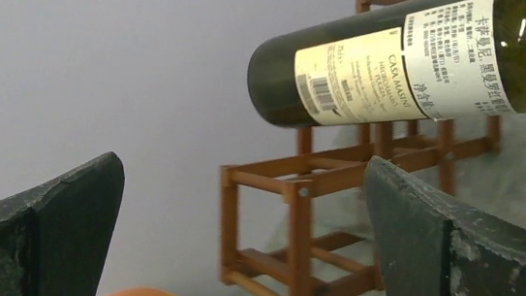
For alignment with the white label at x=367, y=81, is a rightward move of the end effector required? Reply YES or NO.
YES

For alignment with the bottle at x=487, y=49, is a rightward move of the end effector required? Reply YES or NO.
YES

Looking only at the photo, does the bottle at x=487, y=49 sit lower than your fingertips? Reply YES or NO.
NO

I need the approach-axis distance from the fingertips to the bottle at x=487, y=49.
Approximately 7.3 cm

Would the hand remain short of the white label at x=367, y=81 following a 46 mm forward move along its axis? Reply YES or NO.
YES

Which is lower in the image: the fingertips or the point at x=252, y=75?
The fingertips

